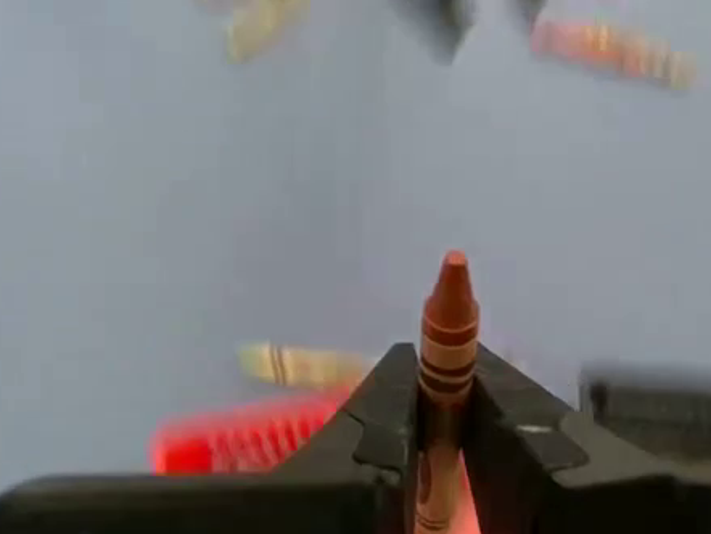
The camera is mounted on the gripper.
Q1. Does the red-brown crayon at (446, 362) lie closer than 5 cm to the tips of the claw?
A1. yes

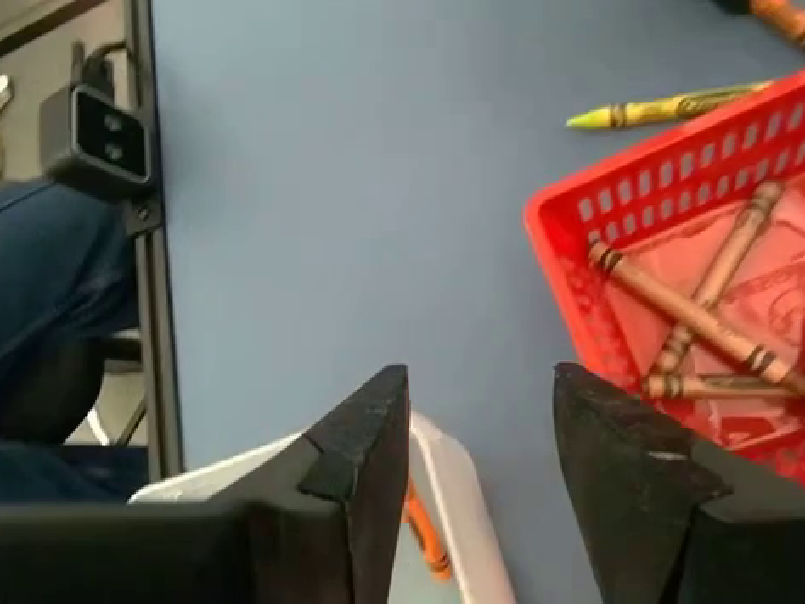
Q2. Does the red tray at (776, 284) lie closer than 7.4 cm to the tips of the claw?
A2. no

